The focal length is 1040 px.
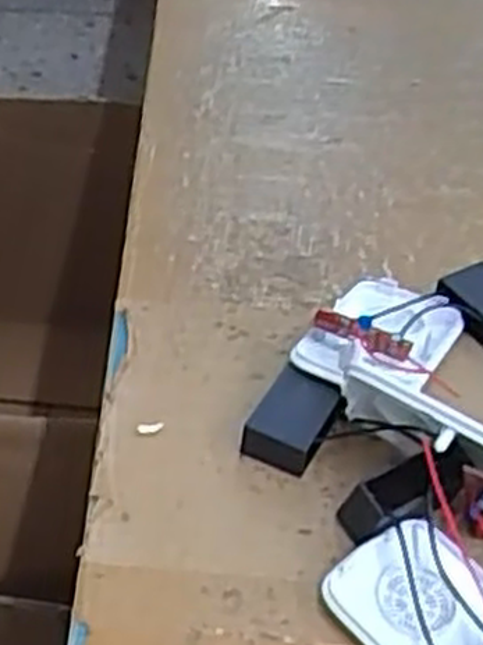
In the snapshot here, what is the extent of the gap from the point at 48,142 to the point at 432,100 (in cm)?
82.2

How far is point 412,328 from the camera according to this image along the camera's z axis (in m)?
0.502

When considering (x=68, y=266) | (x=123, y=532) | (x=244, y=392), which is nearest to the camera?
(x=123, y=532)

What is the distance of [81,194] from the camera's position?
1470 mm

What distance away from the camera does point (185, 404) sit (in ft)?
1.534

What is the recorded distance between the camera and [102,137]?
1.398m

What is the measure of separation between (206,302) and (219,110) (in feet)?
0.631

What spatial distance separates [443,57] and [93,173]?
77.2 centimetres

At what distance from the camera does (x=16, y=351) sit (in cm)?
158.5

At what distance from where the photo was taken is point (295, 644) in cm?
38.1

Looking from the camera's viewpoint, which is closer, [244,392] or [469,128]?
[244,392]

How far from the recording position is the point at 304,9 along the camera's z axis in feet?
2.594

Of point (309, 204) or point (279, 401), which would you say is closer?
point (279, 401)

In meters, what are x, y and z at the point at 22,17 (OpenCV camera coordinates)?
(-0.512, -0.712, 2.414)

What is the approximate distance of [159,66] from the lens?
69.2cm

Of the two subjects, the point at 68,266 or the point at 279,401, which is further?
the point at 68,266

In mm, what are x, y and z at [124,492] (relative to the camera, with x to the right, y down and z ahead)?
(-48, 70, 424)

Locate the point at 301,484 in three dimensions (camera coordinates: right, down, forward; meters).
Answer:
(0.024, 0.068, 0.438)

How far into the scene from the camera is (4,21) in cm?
237.6

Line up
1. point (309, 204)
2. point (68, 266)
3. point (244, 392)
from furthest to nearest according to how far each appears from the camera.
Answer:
point (68, 266) > point (309, 204) > point (244, 392)

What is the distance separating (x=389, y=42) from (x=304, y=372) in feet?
1.263

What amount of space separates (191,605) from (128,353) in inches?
5.51
